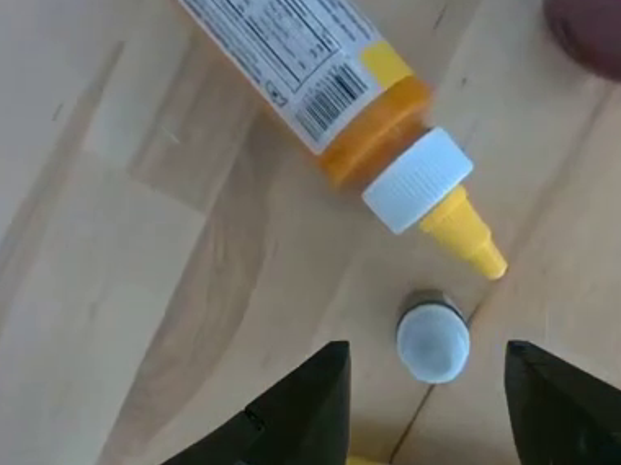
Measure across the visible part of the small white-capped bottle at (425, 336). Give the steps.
True size ~ 1.7 cm
Endpoints: (396, 336), (468, 336)
Size in pixels = 468 - 396 = 72 px
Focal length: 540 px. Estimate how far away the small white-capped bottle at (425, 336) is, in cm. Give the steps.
Distance from the camera = focal length * true size / size in pixels = 540 * 1.7 / 72 = 12.8 cm
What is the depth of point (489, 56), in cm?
15.2
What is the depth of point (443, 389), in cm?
16.2
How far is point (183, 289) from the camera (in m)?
0.161
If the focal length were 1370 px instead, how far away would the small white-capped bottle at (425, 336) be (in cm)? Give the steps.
Distance from the camera = focal length * true size / size in pixels = 1370 * 1.7 / 72 = 32.3 cm
